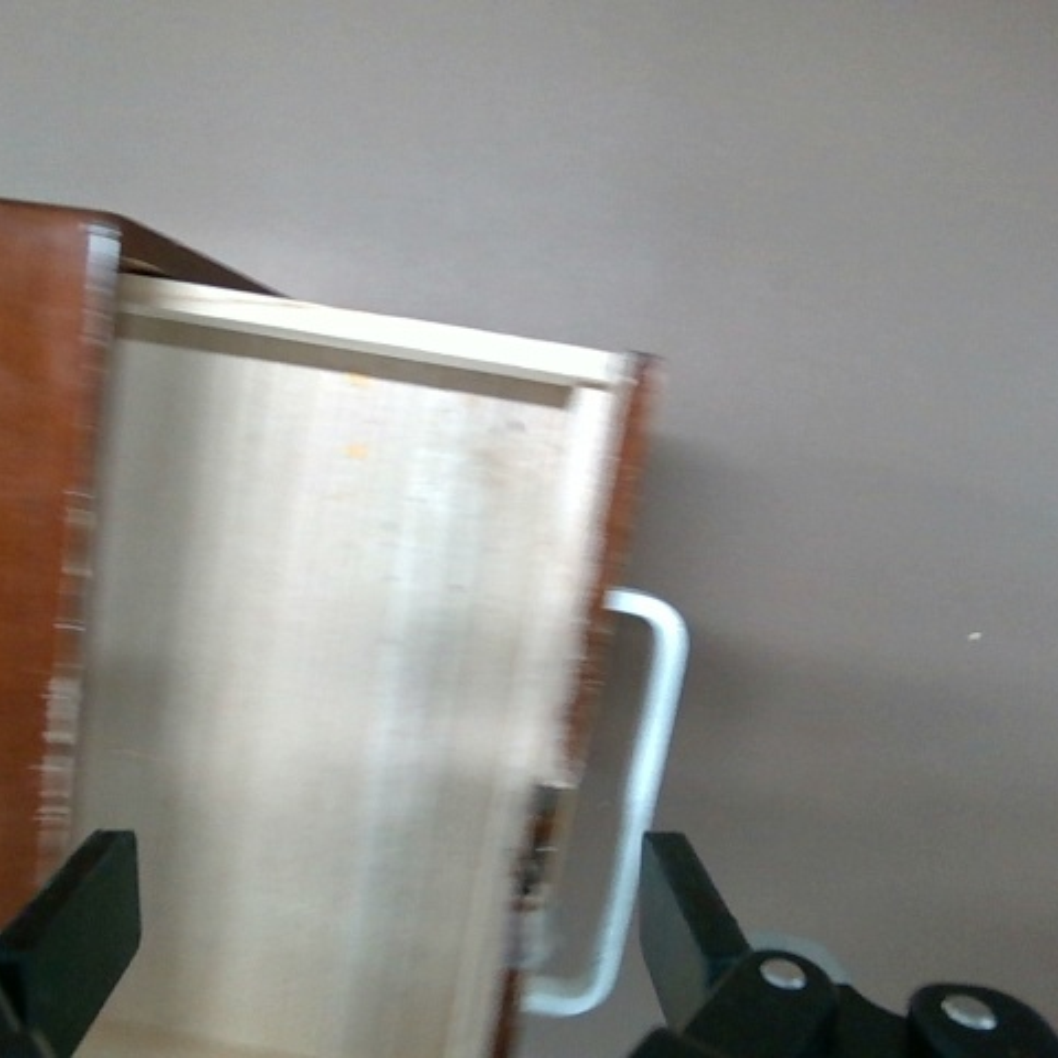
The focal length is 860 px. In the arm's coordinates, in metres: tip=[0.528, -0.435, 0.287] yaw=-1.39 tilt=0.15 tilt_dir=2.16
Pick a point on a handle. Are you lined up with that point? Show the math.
Handle: pixel (554, 997)
Spot straight below the gripper: (481, 629)
Offset right in the picture ≈ 0.030 m
Offset up in the picture ≈ -0.139 m
Picture right, in the arm's axes = (cos(yaw), sin(yaw)) = (cos(-1.39), sin(-1.39)) = (0.180, -0.984)
Picture up, in the arm's axes = (-sin(yaw), cos(yaw)) = (0.984, 0.180)
Move = offset right · picture right + offset up · picture up = 0.030 · (0.180, -0.984) + (-0.139) · (0.984, 0.180) = (-0.131, -0.055) m
Goal = tip + move = (0.528, -0.435) + (-0.131, -0.055) = (0.397, -0.490) m
Distance to move = √((-0.131)² + (-0.055)²) = 0.142 m
Lined up (within 0.02 m)? 0.142 ≥ 0.02, so no
